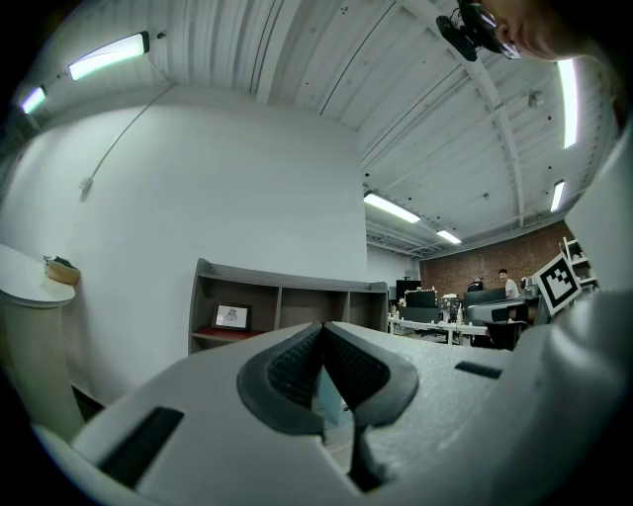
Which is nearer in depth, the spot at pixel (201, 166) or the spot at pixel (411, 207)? The spot at pixel (201, 166).
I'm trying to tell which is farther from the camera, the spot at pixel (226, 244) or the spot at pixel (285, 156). The spot at pixel (285, 156).
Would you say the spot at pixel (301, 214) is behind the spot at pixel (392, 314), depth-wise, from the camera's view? No.
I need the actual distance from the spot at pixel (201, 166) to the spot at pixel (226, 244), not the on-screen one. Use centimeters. 48.3 cm.
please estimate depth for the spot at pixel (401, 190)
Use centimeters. 214.8 cm.
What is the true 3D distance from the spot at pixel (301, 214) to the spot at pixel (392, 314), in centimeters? 283.5 cm.
